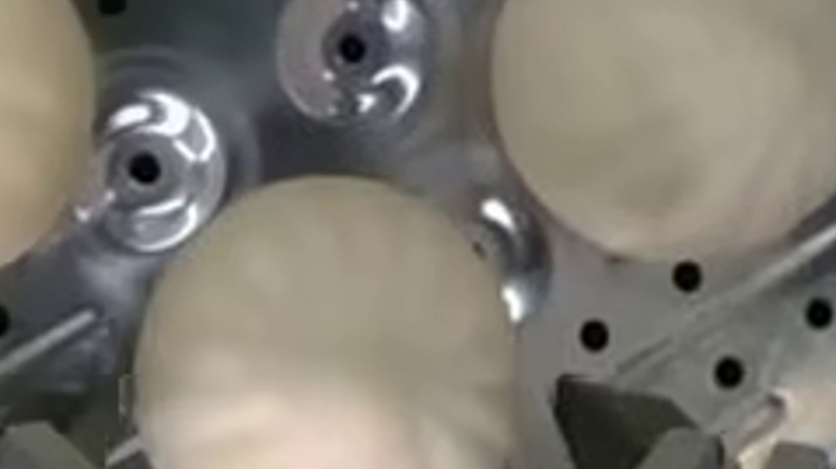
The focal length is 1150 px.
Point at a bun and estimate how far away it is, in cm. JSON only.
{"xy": [327, 344], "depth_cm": 21.9}
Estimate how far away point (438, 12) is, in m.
0.249
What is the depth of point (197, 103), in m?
0.244
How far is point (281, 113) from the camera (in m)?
0.245
